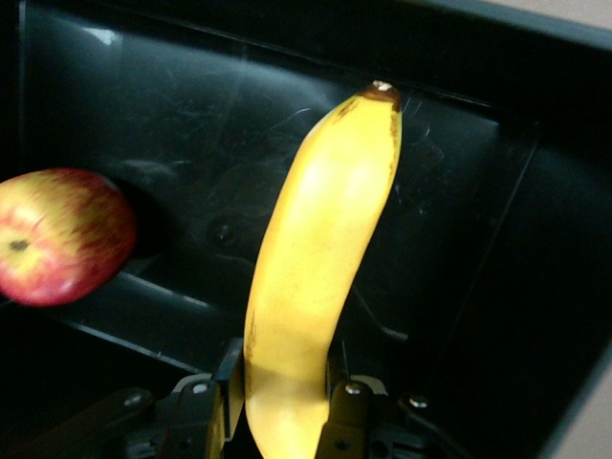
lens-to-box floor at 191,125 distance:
22 cm
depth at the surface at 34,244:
18 cm
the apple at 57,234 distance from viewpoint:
18 cm
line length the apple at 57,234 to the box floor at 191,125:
9 cm
